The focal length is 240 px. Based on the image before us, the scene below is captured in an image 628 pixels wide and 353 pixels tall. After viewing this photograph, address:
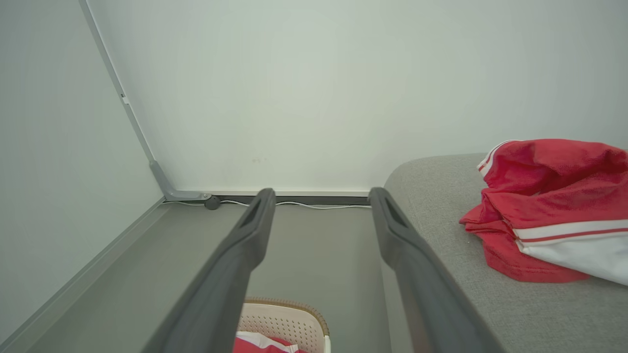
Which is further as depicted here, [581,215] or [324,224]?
[324,224]

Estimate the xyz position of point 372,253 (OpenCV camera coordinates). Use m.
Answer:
(0.178, 0.235, 0.723)

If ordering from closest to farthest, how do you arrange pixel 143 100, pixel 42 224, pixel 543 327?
pixel 543 327 → pixel 42 224 → pixel 143 100

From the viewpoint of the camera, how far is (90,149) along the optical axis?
2.343ft

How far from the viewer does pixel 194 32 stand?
0.703 m

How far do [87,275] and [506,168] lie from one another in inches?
41.76

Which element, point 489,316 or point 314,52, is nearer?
point 489,316

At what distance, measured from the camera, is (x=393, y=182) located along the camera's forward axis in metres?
0.523

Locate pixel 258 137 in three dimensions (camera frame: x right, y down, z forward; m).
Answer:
(-0.192, -0.132, 0.855)

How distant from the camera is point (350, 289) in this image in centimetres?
63.0

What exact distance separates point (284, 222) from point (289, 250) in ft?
0.452

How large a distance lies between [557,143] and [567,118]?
0.671 meters

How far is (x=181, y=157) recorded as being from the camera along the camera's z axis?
942 millimetres

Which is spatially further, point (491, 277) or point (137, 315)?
point (137, 315)

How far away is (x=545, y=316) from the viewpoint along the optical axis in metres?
0.216

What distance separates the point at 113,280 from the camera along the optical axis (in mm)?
740

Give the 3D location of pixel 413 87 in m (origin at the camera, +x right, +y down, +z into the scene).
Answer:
(0.291, -0.254, 0.694)

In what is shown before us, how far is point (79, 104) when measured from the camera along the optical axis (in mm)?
678

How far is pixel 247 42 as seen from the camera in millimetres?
700

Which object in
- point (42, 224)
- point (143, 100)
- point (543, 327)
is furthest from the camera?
point (143, 100)

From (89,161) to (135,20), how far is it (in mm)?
451

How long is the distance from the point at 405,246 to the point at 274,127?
788 mm

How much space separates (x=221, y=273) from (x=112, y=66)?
1033 millimetres
